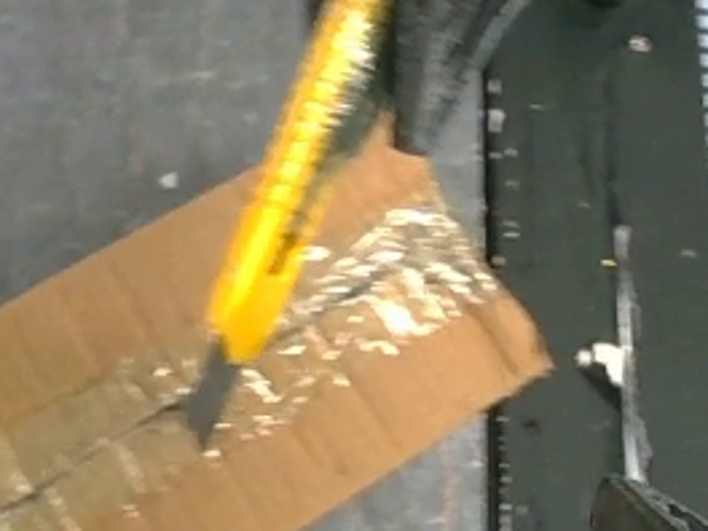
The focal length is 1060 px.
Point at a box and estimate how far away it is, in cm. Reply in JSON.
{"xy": [44, 403], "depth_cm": 33.4}
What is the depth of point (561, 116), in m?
0.522
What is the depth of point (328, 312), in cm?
35.0
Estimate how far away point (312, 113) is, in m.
0.189
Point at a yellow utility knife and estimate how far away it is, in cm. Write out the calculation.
Location: (328, 119)
Edge pixels: (273, 131), (346, 159)
Apparent size = sqrt((346 - 273)^2 + (159 - 131)^2) = 78 px
Actual size ≈ 1.5 cm
Depth = focal length * actual size / apparent size = 1060 * 1.5 / 78 = 20.4 cm
